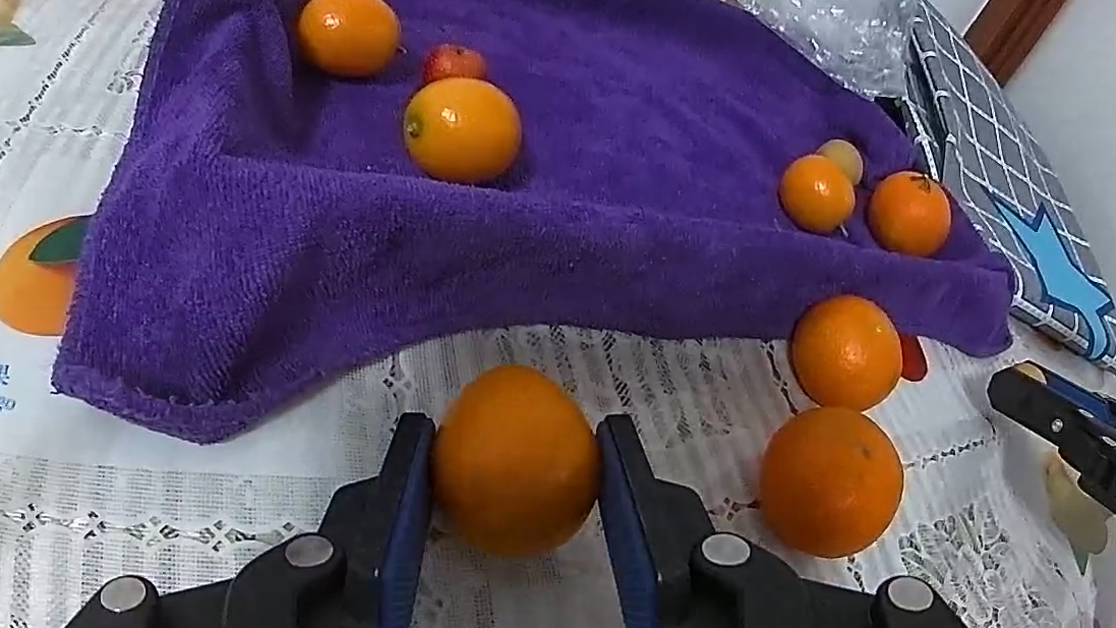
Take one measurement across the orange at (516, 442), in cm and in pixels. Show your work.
Physical size ≈ 3.7 cm
Opposite edges: (516, 365), (516, 558)
Size in pixels = 558 - 365 = 193 px
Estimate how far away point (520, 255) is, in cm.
14.6
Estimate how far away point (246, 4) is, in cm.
15.8
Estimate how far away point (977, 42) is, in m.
0.547
